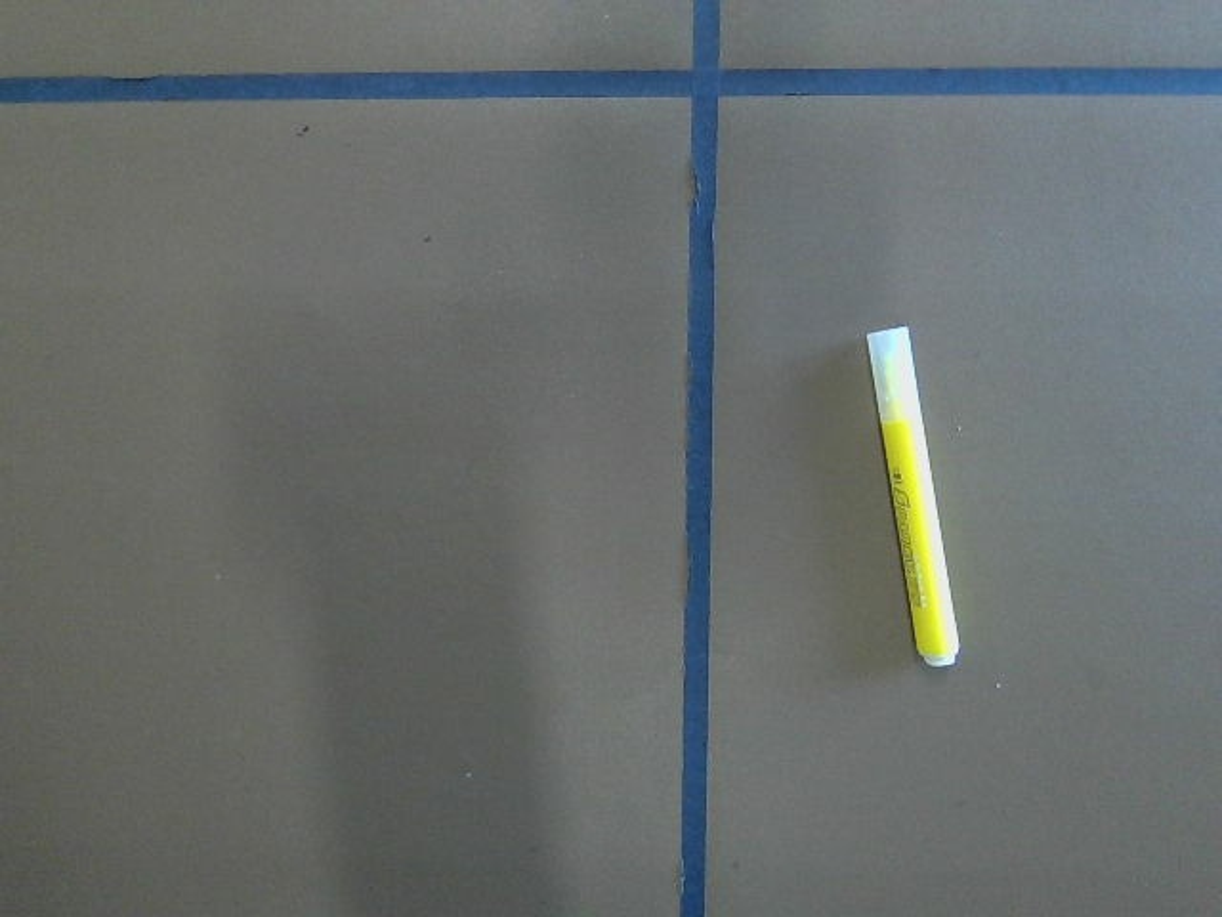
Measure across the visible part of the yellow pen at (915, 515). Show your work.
Real size ≈ 13.3 cm
Endpoints: (886, 331), (940, 665)
Size in the image = √((940 - 886)² + (665 - 331)²) = 338 px
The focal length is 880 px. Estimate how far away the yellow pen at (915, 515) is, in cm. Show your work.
Distance = focal length × real size / size in the image = 880 × 13.3 / 338 = 34.6 cm
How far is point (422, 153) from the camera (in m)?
0.350
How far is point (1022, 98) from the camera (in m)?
0.340
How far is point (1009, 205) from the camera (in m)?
0.343
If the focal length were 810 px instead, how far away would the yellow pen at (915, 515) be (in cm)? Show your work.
Distance = focal length × real size / size in the image = 810 × 13.3 / 338 = 31.9 cm
